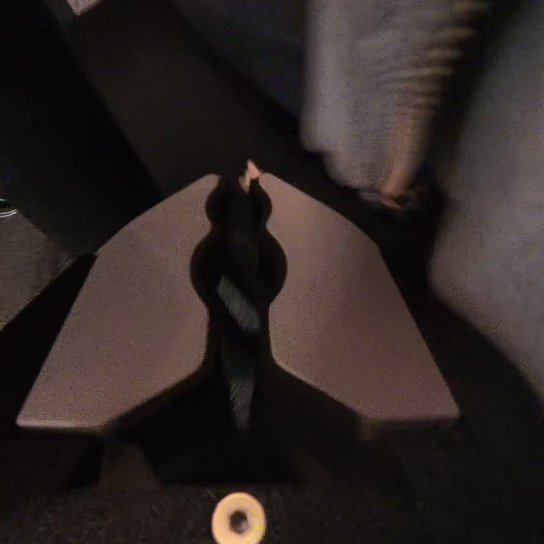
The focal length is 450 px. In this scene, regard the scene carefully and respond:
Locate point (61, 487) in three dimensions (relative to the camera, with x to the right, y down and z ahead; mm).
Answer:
(-27, 26, 59)

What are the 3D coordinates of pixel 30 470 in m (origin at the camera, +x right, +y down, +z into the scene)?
(-0.032, 0.025, 0.061)

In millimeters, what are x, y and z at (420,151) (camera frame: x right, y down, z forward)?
(30, -25, 91)

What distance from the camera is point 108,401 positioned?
0.225 ft

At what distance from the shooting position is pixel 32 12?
106 millimetres

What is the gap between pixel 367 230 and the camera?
0.195 metres

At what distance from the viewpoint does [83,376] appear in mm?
71

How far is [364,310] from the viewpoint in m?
0.084

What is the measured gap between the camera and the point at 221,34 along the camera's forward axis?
9.42 inches

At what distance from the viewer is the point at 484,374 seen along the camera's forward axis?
0.075m

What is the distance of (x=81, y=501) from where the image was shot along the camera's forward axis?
55 mm

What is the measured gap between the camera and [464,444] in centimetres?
6.7
